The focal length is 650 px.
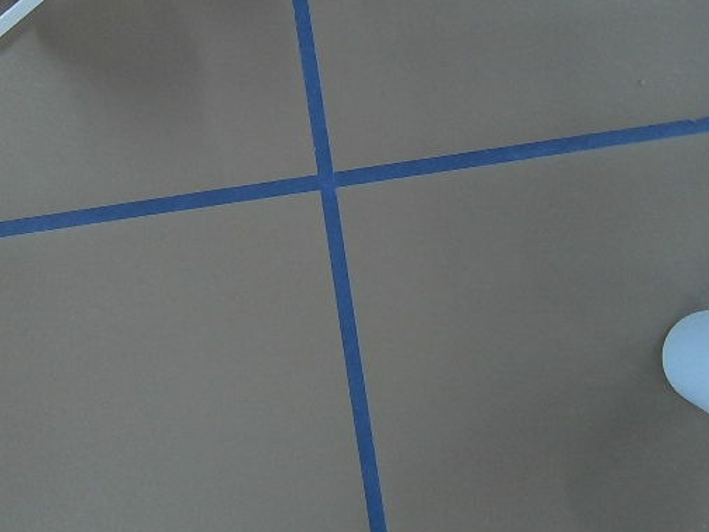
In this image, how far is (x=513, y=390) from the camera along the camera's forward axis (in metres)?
0.410

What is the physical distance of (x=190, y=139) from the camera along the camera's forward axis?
410mm

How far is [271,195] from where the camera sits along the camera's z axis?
1.344ft

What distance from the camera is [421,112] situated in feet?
1.349

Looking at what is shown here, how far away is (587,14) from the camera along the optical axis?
0.413 m

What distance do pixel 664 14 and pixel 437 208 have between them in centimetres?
18.9

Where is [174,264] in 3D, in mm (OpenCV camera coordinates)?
(-113, -1, 408)

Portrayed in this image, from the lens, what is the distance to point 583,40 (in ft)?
1.355

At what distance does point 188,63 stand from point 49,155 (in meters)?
0.106

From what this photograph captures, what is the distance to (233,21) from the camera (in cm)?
41.1

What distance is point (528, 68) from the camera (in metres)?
0.412

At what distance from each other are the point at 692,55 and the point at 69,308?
42.4cm

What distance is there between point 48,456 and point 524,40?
39.8cm

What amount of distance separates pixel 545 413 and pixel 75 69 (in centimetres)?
36.7

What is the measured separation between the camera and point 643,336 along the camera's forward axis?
41.1cm

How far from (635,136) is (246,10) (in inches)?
10.16

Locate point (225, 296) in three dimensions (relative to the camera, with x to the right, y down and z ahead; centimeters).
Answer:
(-8.1, 1.9, 40.8)

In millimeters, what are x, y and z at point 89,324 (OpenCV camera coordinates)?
(-167, 37, 407)
